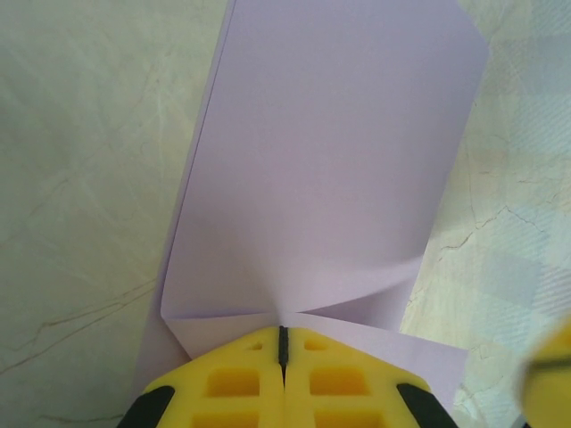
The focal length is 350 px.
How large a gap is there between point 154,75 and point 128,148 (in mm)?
13

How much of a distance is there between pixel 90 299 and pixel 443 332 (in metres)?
0.161

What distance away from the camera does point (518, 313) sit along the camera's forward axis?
251 millimetres

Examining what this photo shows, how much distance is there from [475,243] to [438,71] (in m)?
0.094

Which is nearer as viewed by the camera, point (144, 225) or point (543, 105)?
point (144, 225)

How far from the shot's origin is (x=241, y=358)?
7.3 cm

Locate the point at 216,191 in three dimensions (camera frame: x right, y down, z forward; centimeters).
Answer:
(-1.3, -0.5, 7.2)

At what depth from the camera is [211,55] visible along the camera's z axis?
0.066 meters

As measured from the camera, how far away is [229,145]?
0.236 ft

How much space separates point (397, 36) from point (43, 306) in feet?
0.340

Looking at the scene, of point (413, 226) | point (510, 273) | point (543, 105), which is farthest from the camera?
point (510, 273)

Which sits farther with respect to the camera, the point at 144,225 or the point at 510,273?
the point at 510,273

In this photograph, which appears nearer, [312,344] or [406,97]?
[312,344]

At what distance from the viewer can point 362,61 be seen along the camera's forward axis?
0.294 feet

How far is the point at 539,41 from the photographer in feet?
0.547

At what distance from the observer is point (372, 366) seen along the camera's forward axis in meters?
0.069

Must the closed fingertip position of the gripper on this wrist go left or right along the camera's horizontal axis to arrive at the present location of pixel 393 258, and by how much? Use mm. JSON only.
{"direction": "right", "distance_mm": 38}

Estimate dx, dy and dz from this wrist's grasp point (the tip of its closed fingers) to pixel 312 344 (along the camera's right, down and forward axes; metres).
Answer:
(0.007, -0.005, -0.013)

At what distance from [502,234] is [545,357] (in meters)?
0.125

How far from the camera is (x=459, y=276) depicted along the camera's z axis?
0.166m

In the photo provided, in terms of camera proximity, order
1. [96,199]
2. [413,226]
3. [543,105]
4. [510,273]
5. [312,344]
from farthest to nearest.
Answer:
[510,273] > [543,105] > [413,226] > [312,344] > [96,199]

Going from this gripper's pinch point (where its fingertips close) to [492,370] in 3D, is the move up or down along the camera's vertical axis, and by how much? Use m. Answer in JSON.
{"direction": "down", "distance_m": 0.072}

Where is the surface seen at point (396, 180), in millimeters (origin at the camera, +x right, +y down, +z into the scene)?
(37, -11, 112)

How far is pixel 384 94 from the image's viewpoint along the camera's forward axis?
3.86 inches

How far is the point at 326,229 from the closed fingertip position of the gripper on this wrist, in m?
0.034

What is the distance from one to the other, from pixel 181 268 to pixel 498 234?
0.181 meters

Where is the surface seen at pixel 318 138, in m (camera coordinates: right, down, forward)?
(0.010, -0.019, 0.087)
